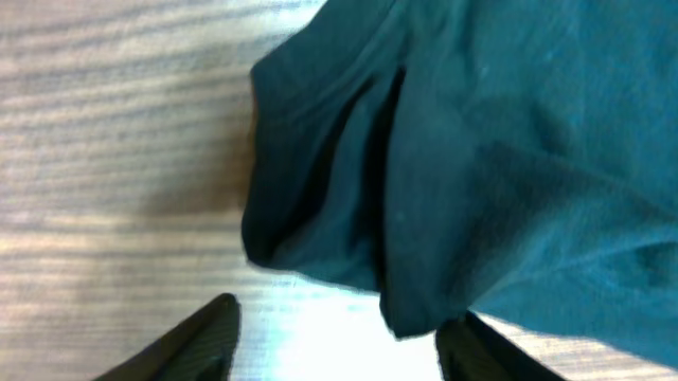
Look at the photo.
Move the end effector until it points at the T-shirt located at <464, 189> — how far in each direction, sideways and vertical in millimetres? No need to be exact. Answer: 49 mm to the right, then 14 mm up.
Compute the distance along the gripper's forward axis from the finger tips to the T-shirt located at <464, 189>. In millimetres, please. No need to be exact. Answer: 49 mm.
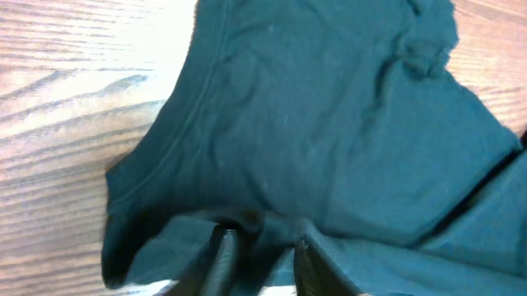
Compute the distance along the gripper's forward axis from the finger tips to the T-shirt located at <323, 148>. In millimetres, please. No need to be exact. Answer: 149 mm.
